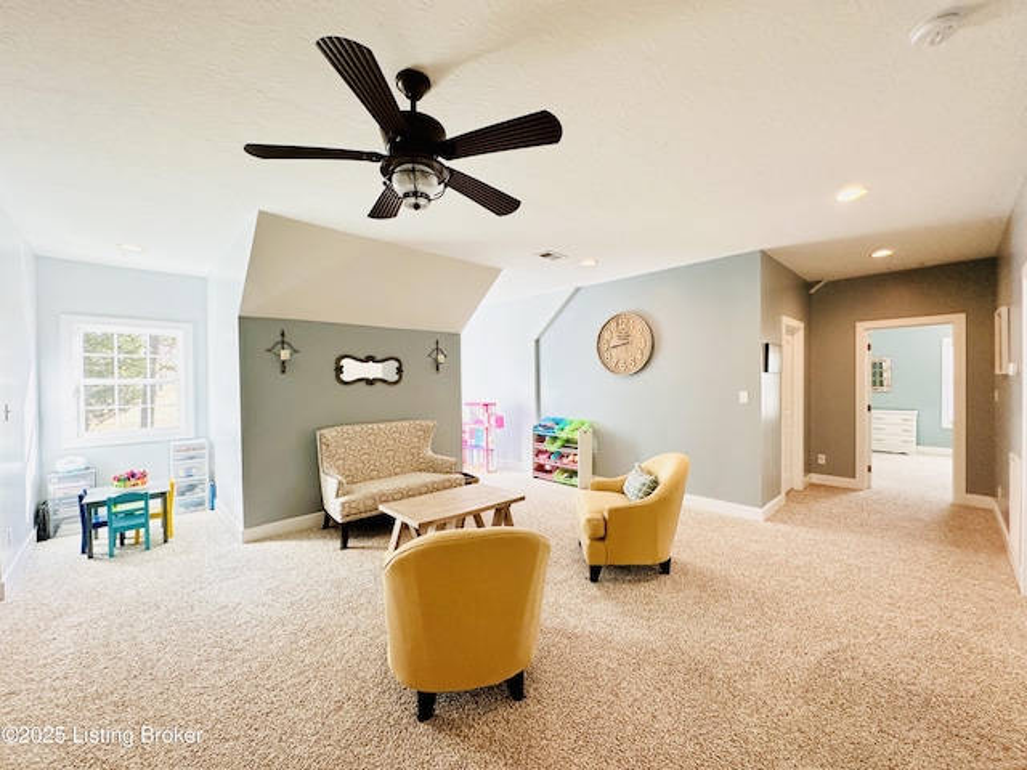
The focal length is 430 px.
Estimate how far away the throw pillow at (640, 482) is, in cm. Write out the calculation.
Edge pixels: (649, 471), (627, 499)
Real size ≈ 26.3 cm
Apparent size = √((649 − 627)² + (499 − 471)²) = 36 px
Depth = focal length × real size ÷ apparent size = 430 × 26.3 ÷ 36 = 314.1 cm
